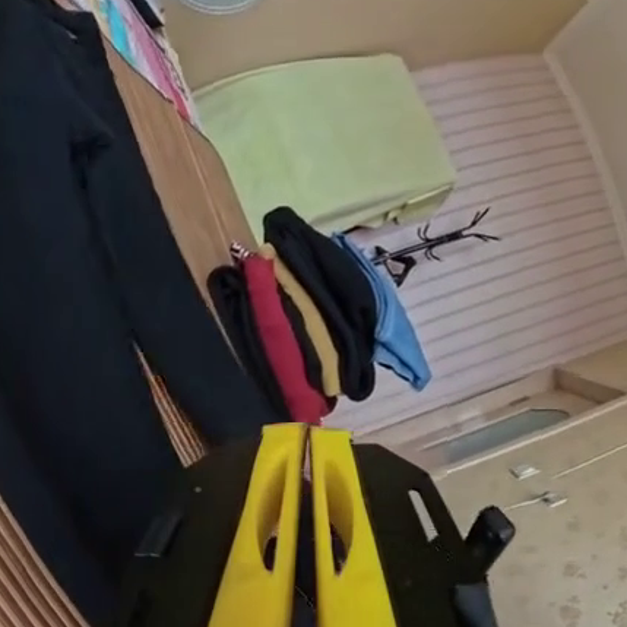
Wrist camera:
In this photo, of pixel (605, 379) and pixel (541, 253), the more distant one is pixel (541, 253).
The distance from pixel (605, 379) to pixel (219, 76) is 2.65 metres.
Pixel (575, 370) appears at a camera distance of 2.37 metres.
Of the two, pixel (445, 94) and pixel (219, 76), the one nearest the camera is pixel (219, 76).
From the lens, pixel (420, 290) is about 2.52 metres away.
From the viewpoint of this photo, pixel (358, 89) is 2.16 metres away.
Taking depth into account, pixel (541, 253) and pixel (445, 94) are 1.21 metres apart.
